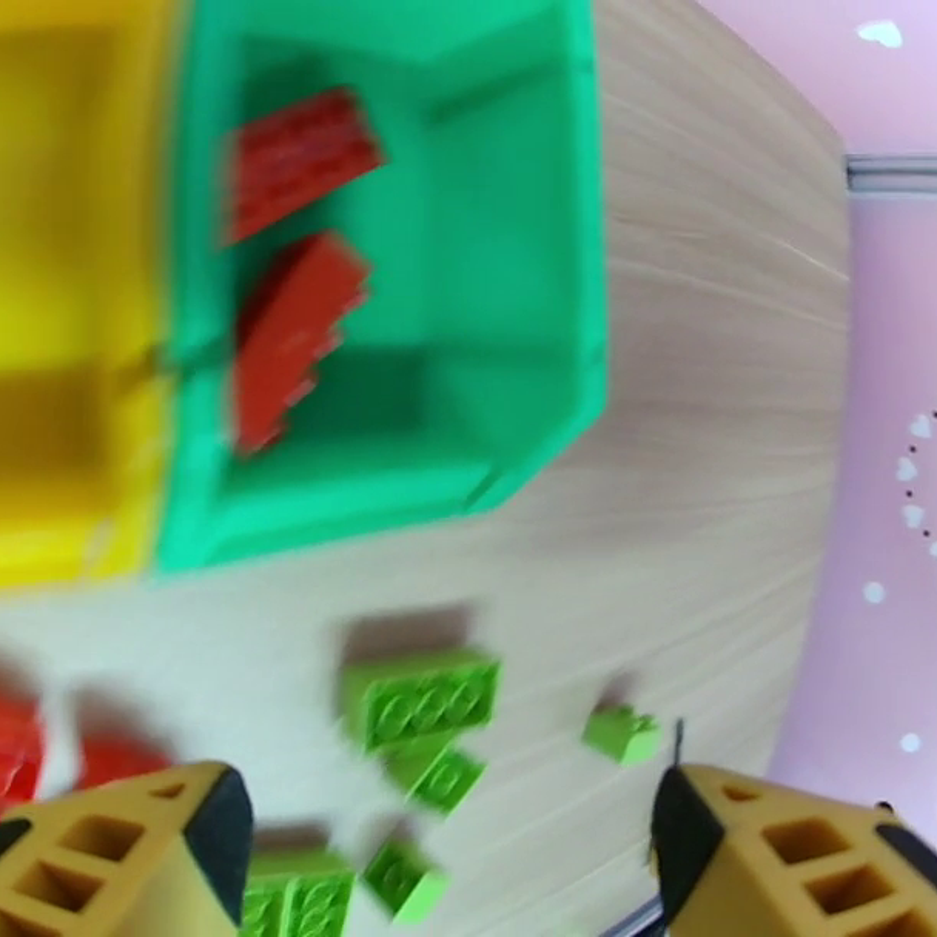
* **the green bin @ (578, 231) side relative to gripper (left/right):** right
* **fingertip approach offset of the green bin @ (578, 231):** 12 centimetres
